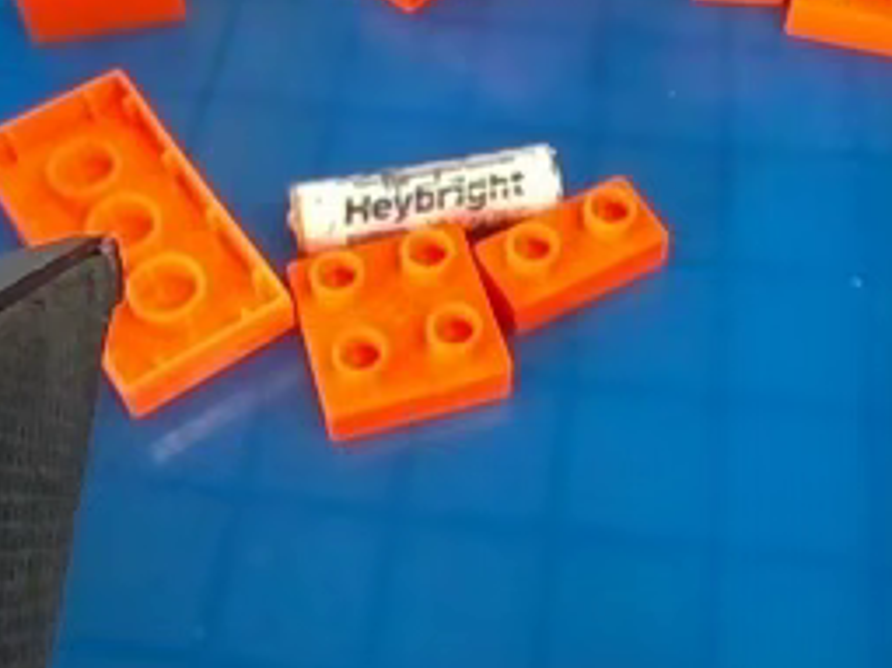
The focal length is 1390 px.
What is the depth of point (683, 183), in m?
0.25
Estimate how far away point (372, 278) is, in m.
0.22
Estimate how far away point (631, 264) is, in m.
0.23
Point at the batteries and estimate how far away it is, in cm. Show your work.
Location: (428, 194)
Opposite edges: (293, 216), (559, 174)
Size in the image = sqrt((559 - 293)**2 + (216 - 174)**2) = 269 px
True size ~ 4.5 cm
Distance = focal length * true size / size in the image = 1390 * 4.5 / 269 = 23.3 cm
